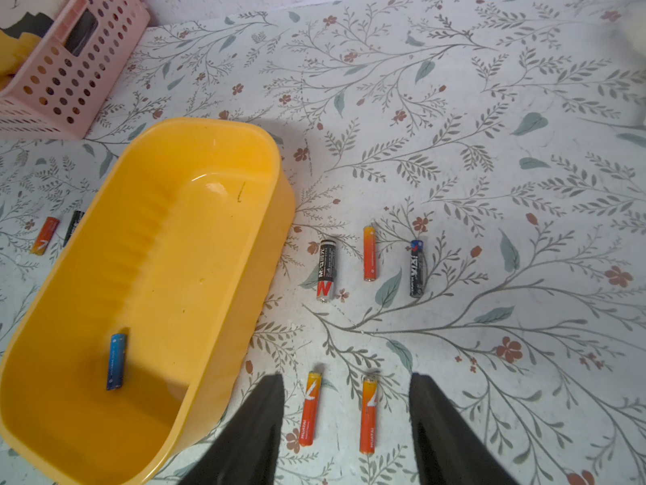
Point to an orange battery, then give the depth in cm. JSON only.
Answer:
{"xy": [368, 253], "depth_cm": 22.4}

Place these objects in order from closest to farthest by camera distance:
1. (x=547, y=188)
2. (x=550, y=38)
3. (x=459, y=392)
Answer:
1. (x=459, y=392)
2. (x=547, y=188)
3. (x=550, y=38)

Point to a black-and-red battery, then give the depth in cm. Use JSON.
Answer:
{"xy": [325, 270], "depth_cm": 22.5}

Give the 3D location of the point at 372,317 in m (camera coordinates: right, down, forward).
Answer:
(0.041, 0.056, 0.214)

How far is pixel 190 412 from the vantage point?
0.557ft

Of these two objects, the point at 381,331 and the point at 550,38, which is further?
the point at 550,38

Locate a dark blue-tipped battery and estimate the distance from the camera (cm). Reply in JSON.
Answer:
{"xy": [418, 268], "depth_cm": 20.7}

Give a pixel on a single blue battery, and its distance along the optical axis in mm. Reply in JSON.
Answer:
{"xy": [116, 360], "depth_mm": 258}

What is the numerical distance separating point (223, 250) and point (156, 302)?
7.8 centimetres

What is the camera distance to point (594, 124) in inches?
8.27

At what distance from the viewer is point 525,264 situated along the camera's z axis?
7.61 inches

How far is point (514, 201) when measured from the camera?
0.688 feet

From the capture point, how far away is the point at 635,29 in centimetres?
18.4

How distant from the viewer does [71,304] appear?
247mm

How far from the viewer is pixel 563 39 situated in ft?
0.803

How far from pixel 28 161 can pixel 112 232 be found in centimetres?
30.0

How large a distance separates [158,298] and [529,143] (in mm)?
369

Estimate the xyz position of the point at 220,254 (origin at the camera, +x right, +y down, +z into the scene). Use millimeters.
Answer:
(-99, 10, 276)

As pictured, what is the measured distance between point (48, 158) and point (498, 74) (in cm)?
58.9

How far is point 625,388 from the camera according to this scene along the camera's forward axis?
6.09 inches

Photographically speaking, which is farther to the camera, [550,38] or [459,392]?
[550,38]
